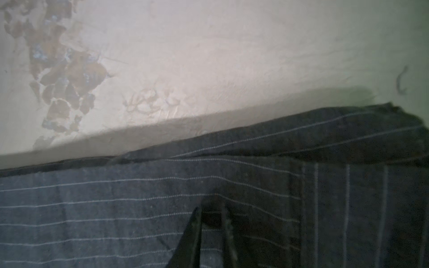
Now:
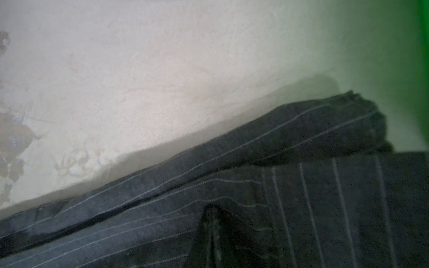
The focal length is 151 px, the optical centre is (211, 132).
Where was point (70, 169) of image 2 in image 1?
[138, 106]
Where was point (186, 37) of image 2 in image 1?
out of view
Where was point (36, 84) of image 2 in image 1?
[114, 27]
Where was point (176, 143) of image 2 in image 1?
[245, 89]
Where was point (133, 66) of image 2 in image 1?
[210, 15]
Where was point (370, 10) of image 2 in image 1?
out of view
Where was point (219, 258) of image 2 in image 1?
on the gripper
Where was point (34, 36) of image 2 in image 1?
out of view
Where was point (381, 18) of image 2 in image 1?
out of view
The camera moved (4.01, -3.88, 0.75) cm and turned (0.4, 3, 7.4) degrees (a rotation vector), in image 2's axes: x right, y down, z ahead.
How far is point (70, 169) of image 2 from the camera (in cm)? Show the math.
In image 1: (138, 106)
Lens distortion: small
Without the rotation = (138, 106) rotated by (-0.4, -3, -7.4) degrees = (125, 117)
Shift in x = 125 - 70 = 55 px
Pixels from centre = 125 - 211 = -86 px
Depth = (focal length · move right - pixels from centre · move ahead) / shift = (151 · 4.01 - (-86) · 0.75) / 55 = (605.51 - (-64.5)) / 55 = 670.01 / 55 = 12.2 cm
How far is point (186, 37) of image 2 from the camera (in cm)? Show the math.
In image 1: out of view, so can't triangulate
Estimated depth ≈ 10.5 cm
